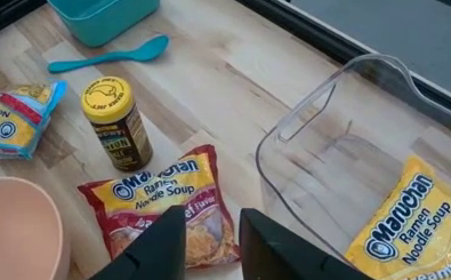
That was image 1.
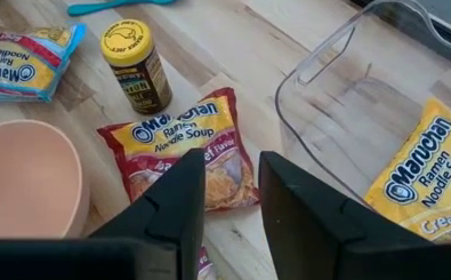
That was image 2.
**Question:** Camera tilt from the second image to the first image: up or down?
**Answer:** Up.

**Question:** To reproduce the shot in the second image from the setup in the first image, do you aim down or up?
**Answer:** Down.

